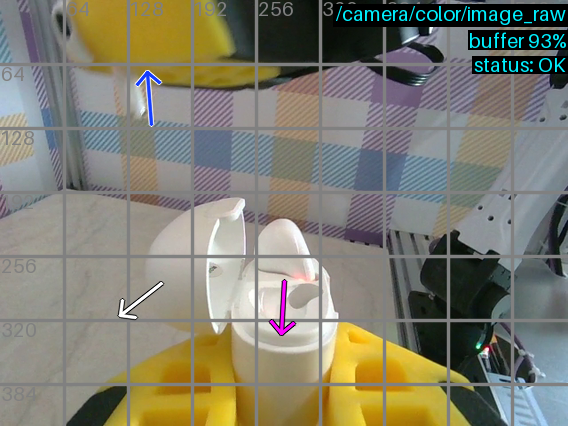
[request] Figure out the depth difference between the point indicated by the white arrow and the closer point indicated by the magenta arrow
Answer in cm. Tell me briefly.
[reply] Something like 39 cm.
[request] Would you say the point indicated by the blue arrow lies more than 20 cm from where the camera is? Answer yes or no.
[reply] no
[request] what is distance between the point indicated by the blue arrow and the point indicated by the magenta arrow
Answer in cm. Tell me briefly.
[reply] Looks like 8 cm.
